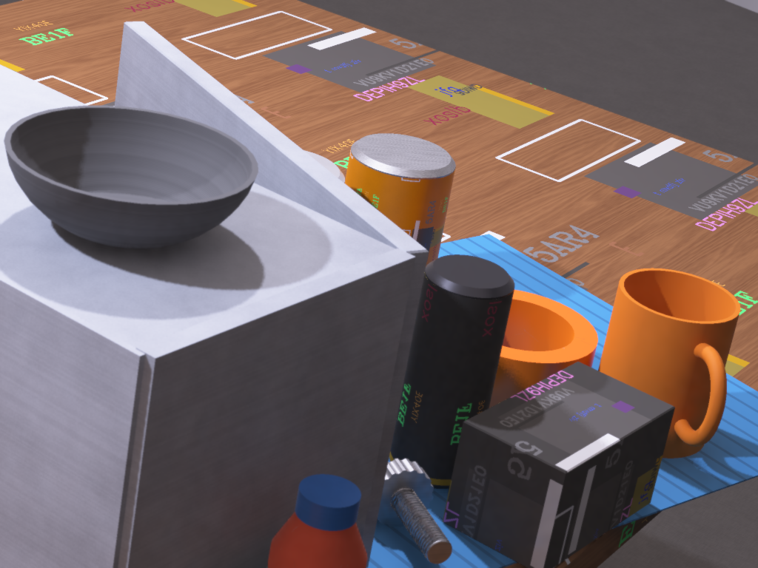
<question>Find the distance between the can at <451, 359> and the camera. (Unit: inches) Say it as you would aloud.</question>
<answer>Forty-five inches.</answer>
<question>Can you estimate how far the mug at <673, 348> is from the surface at <634, 122> (inches)? Say it as you would aloud.</question>
<answer>Twenty-six inches.</answer>
<question>How far is the mug at <673, 348> from where the picture was taken (inches)? Say it as you would aloud.</question>
<answer>Forty-eight inches.</answer>
